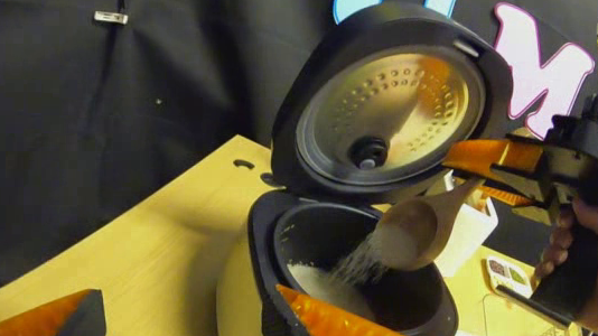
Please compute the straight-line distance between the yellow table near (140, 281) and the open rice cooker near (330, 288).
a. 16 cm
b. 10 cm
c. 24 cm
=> c.
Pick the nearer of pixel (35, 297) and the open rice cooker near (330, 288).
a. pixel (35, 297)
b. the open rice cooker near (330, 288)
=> a.
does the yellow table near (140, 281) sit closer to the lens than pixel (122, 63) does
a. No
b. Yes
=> b.
